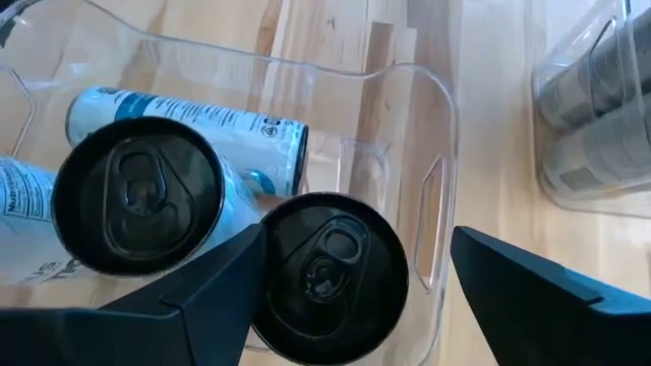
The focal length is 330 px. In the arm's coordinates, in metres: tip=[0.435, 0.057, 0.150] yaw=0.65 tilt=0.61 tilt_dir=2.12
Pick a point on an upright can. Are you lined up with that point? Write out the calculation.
Upright can: pixel (328, 261)
Going straight down, the gripper lands at: (363, 239)
Error right in the picture: about -0.012 m
Error up in the picture: about -0.007 m
Picture right, in the arm's axes = (cos(yaw), sin(yaw)) = (cos(0.65), sin(0.65)) = (0.796, 0.605)
Picture up, in the arm's axes = (-sin(yaw), cos(yaw)) = (-0.605, 0.796)
Move = error right * picture right + error up * picture up = -0.012 * (0.796, 0.605) + (-0.007) * (-0.605, 0.796) = (-0.005, -0.013) m
Goal = tip + move = (0.435, 0.057) + (-0.005, -0.013) = (0.430, 0.044) m
Length of the move = sqrt((-0.005)^2 + (-0.013)^2) = 0.014 m
Lined up (within 0.02 m)? 0.014 < 0.02, so yes
